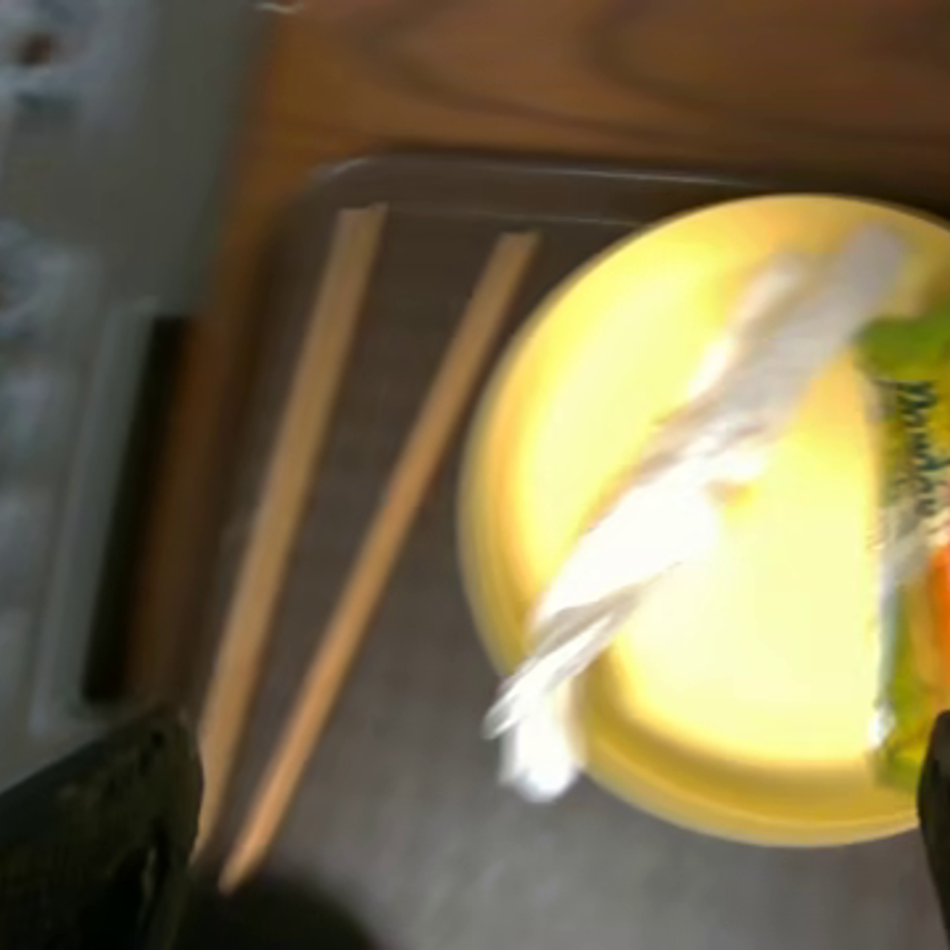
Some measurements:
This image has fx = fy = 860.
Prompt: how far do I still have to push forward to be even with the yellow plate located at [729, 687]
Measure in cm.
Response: 14.4

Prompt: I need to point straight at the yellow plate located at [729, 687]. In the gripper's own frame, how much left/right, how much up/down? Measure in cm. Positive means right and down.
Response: +5.5, +10.1

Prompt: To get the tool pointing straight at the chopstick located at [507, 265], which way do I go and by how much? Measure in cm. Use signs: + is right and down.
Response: -1.6, -1.1

